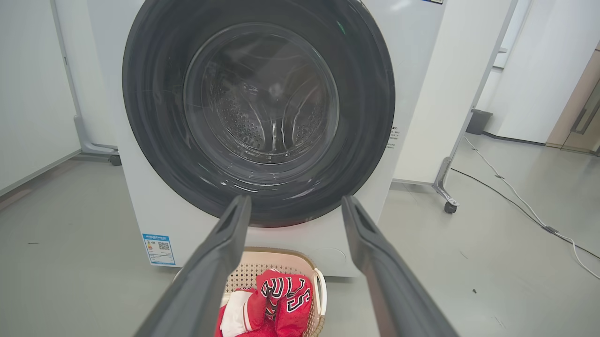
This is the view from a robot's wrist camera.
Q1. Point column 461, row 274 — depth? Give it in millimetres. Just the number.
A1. 654

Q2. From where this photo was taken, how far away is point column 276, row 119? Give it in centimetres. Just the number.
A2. 43.2

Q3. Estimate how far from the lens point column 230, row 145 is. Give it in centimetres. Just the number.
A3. 44.3

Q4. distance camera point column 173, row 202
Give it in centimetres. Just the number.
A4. 47.2

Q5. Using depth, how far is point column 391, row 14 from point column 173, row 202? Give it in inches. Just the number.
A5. 20.5

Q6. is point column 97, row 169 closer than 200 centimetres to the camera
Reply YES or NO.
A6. YES

